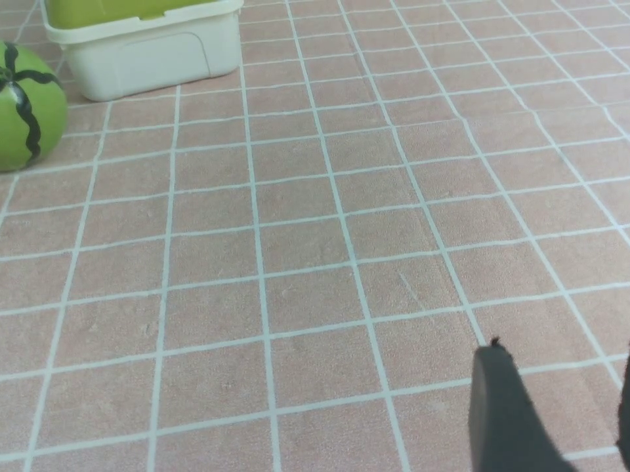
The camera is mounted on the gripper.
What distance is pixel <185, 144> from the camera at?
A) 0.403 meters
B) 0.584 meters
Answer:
A) 0.403 meters
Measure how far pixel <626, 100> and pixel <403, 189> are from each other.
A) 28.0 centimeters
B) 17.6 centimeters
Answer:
B) 17.6 centimeters
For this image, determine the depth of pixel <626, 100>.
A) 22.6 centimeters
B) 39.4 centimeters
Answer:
B) 39.4 centimeters
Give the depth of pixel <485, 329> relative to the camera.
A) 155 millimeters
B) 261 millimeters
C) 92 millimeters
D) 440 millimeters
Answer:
B) 261 millimeters
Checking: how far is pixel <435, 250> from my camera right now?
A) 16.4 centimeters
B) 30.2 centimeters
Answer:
B) 30.2 centimeters
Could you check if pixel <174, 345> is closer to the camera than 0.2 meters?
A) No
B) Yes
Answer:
A) No
